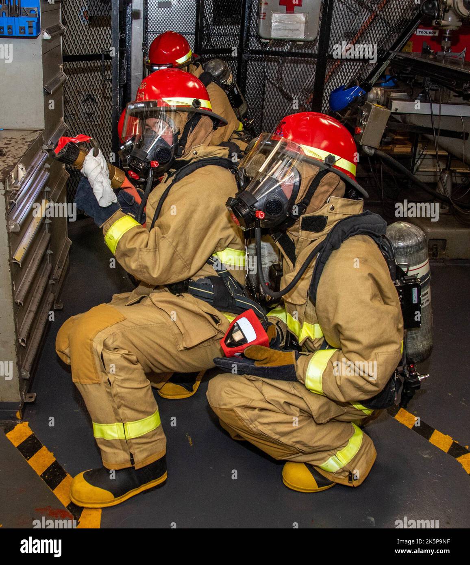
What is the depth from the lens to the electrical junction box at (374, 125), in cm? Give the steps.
Opposite edges: (377, 104), (362, 146)
Real span across the view ≈ 29.9 cm
Span in pixels = sqrt((377 - 362)^2 + (146 - 104)^2) = 45 px
Focal length ≈ 560 px
Distance from the camera = focal length * real span / span in pixels = 560 * 29.9 / 45 = 372.1 cm
